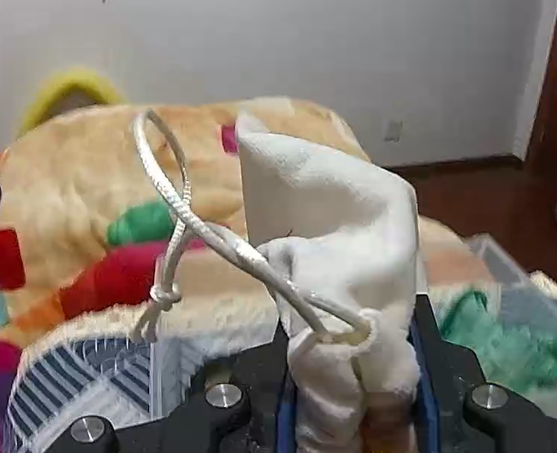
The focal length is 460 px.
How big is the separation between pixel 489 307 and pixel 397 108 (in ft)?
5.344

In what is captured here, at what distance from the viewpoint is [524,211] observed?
1835 mm

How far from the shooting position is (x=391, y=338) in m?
0.086

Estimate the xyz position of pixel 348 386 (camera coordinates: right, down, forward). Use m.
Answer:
(0.013, 0.032, 0.086)

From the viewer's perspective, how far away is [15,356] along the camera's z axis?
422 mm

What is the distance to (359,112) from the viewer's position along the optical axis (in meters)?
1.769

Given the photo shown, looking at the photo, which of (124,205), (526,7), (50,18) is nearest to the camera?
(124,205)

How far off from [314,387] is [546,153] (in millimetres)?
2374

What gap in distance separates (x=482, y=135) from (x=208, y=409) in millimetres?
2312

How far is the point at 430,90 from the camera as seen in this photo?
1.834 m

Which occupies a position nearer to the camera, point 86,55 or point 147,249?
point 147,249

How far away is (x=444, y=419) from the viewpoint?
0.241 ft

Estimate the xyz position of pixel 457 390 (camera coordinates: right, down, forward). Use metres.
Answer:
(0.033, 0.032, 0.080)

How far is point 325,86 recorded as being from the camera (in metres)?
1.655

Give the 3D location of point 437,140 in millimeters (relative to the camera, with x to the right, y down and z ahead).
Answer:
(729, -396, 1996)

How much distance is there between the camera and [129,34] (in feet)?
4.301

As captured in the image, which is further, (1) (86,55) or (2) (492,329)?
(1) (86,55)

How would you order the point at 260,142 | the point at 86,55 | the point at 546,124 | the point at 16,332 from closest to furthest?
1. the point at 260,142
2. the point at 16,332
3. the point at 86,55
4. the point at 546,124

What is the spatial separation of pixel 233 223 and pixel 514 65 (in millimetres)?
1987

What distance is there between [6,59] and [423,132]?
1706 millimetres

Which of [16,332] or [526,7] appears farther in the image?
[526,7]

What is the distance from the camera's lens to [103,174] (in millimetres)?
664

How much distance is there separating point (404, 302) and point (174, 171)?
0.617 meters
